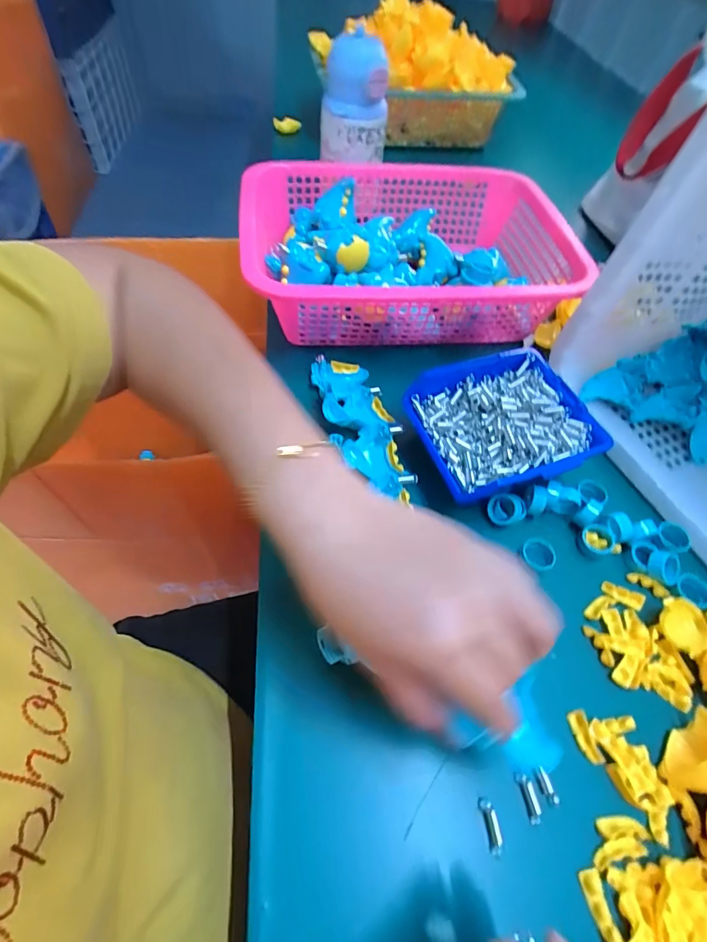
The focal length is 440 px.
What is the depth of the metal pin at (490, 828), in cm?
25.5
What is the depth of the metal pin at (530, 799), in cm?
26.0
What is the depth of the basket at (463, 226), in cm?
50.2
